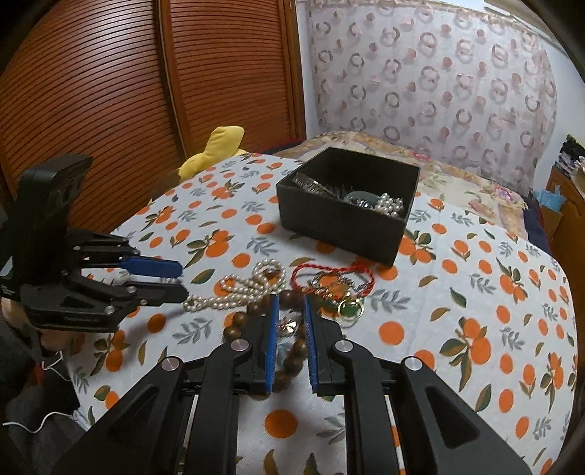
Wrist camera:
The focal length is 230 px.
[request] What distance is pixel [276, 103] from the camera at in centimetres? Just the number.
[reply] 104.4
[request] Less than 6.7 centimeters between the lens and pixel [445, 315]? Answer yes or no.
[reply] No.
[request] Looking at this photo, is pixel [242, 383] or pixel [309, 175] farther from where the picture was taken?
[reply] pixel [309, 175]
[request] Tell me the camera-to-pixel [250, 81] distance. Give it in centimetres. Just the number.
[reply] 84.5
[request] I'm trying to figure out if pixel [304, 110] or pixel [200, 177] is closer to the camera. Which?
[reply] pixel [200, 177]
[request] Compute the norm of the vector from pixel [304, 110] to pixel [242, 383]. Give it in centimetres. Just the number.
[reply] 239.3
